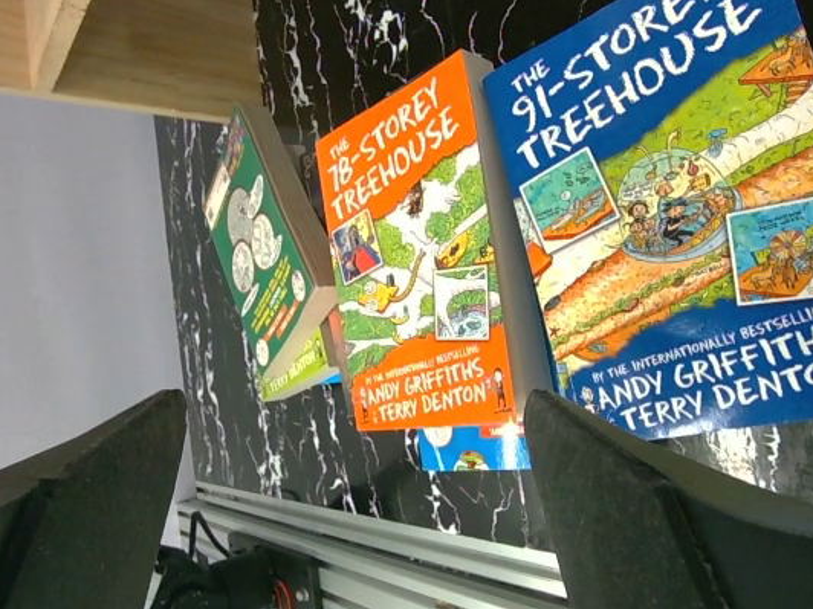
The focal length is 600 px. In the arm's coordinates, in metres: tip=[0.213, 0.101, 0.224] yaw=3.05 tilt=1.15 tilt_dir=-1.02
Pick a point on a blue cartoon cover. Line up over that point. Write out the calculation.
Blue cartoon cover: at (671, 147)
Going straight down, the gripper lands at: (688, 351)
Offset right in the image ≈ -0.008 m
Offset up in the image ≈ 0.088 m
Image right, in the arm's axes = (cos(yaw), sin(yaw)) = (cos(3.05), sin(3.05)) = (-0.996, 0.091)
Image up, in the arm's axes = (-sin(yaw), cos(yaw)) = (-0.091, -0.996)
Move = offset right × image right + offset up × image up = -0.008 × (-0.996, 0.091) + 0.088 × (-0.091, -0.996) = (0.000, -0.088) m
Target = tip + move = (0.213, 0.101) + (0.000, -0.088) = (0.213, 0.013) m
Length of the move = √(0.000² + (-0.088)²) = 0.088 m
Lined up before the move (within 0.02 m)? 0.088 ≥ 0.02, so no
